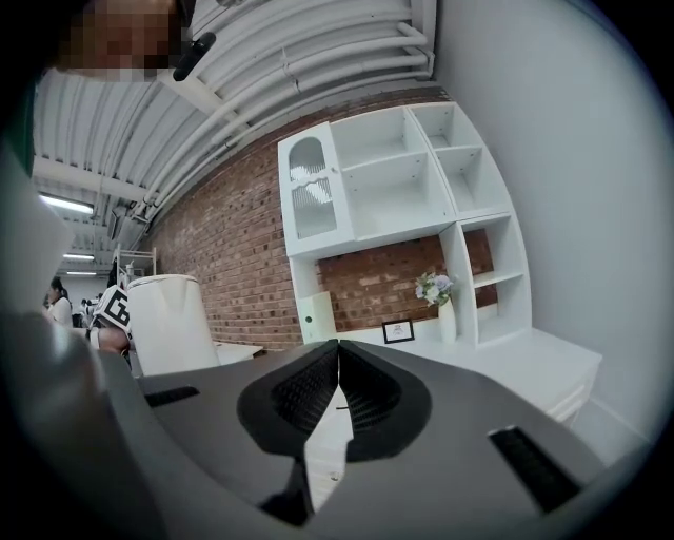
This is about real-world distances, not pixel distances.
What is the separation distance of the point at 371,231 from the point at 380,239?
20.3 cm

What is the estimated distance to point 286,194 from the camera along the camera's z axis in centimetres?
70.8

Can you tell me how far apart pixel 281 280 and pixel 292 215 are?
0.543m

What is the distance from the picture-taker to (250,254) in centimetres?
117.3

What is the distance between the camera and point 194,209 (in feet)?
4.900

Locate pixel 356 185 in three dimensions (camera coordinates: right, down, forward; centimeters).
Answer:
(9.9, -42.1, 79.3)

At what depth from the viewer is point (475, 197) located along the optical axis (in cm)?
68.7

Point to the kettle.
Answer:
(174,323)

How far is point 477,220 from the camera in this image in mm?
500

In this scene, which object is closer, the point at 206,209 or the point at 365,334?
the point at 365,334

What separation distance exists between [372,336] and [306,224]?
680mm

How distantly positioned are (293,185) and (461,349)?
1054 millimetres

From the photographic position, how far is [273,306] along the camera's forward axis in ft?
3.586

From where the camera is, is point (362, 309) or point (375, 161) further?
point (362, 309)

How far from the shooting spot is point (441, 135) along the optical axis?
29.97 inches

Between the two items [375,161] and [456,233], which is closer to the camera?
[456,233]

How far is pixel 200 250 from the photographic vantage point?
4.562ft

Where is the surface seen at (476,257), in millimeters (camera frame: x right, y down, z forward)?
(812, -39, 760)
